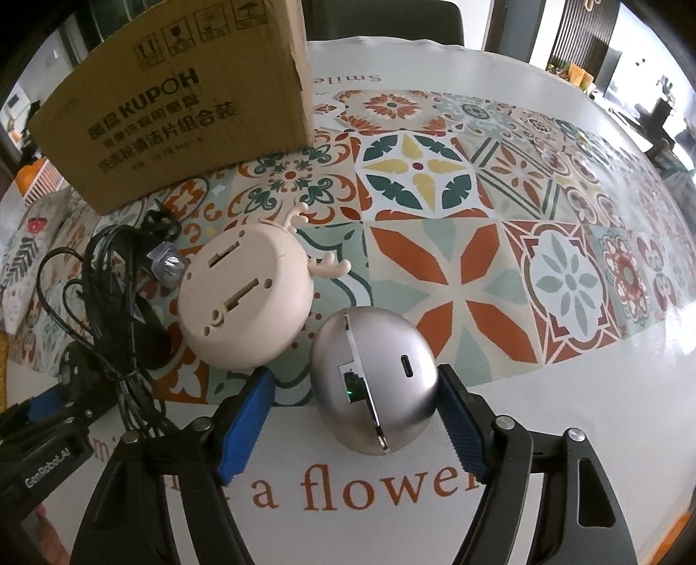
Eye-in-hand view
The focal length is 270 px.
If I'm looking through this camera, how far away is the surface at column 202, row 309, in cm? 10.1 cm
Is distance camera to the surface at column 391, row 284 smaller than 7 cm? no
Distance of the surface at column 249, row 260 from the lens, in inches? 4.2 in
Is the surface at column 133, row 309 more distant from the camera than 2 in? yes
